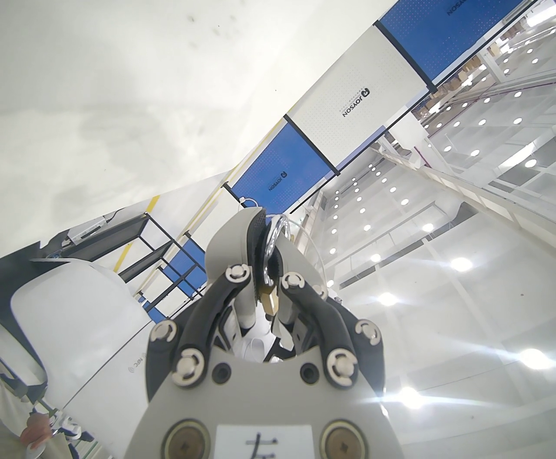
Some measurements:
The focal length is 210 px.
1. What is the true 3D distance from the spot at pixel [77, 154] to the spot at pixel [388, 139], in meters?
12.786 m
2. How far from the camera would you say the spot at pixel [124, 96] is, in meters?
0.156 m
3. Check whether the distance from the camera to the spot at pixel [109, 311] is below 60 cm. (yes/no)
yes
